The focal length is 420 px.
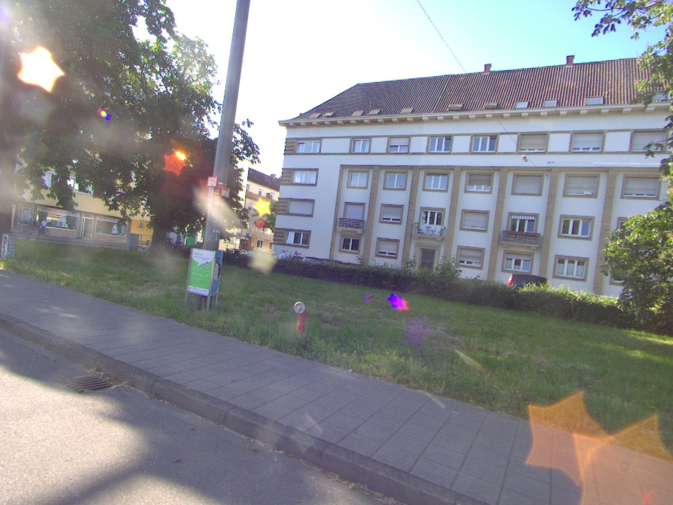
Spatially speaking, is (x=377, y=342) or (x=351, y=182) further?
(x=351, y=182)

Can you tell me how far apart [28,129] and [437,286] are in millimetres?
19452

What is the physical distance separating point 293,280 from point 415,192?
20598 mm

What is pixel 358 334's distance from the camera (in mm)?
8034

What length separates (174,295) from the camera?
32.2 feet

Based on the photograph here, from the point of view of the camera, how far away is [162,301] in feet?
26.9

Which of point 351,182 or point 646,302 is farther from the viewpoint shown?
point 351,182

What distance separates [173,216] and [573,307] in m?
19.7

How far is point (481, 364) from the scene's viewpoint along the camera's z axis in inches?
255

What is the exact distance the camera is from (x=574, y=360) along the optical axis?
317 inches

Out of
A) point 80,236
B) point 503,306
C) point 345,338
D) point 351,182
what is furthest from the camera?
point 80,236

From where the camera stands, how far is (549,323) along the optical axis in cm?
1612

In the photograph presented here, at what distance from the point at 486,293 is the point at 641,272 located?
9117 mm

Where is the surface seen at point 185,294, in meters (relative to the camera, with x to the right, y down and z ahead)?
(-3.58, 0.97, 9.62)

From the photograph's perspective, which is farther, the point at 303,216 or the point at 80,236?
the point at 80,236

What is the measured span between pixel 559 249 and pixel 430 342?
30.1m

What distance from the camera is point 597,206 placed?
32.9m

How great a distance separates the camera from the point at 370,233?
1576 inches

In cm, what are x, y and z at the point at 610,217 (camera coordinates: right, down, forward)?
(2019, -244, 3206)

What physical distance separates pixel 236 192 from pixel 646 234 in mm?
15754

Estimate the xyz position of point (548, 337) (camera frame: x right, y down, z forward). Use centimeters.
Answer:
(560, 218, 1131)

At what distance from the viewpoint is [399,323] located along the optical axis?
10.2 m

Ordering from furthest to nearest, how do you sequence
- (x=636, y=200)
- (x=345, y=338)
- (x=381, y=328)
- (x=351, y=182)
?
(x=351, y=182)
(x=636, y=200)
(x=381, y=328)
(x=345, y=338)
